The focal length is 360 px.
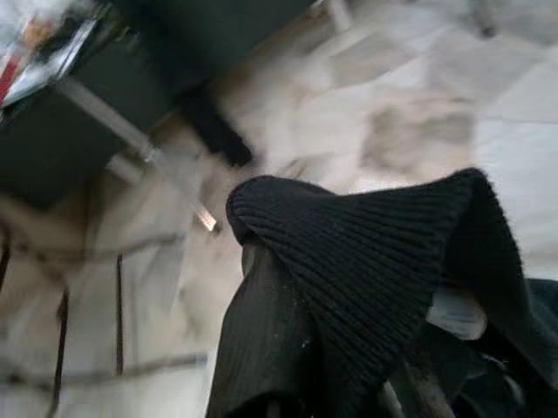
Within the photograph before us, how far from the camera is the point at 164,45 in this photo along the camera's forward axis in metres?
0.93

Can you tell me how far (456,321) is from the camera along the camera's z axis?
0.08 m

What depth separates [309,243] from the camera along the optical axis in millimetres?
60

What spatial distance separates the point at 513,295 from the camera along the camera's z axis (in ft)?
0.23

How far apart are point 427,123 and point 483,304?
1.07 meters

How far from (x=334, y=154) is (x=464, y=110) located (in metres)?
0.39

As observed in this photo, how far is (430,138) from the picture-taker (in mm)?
1012

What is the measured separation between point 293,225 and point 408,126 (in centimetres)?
109.8

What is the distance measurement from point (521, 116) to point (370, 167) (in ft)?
1.34

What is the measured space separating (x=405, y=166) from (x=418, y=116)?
18.3 centimetres

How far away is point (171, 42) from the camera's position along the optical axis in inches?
36.54

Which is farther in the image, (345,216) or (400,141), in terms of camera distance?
(400,141)

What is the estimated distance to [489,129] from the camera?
942 mm

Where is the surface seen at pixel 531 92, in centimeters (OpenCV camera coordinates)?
(66.1, -30.6, 93.5)

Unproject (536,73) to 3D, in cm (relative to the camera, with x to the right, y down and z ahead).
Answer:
(68.6, -36.3, 95.1)

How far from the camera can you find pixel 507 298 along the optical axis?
0.234 ft

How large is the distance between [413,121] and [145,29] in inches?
31.29

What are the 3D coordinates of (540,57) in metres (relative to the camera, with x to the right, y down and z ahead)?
(0.707, -0.415, 0.967)

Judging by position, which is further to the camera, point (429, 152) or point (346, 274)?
point (429, 152)

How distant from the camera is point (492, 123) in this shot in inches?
37.21

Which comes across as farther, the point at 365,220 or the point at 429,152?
the point at 429,152
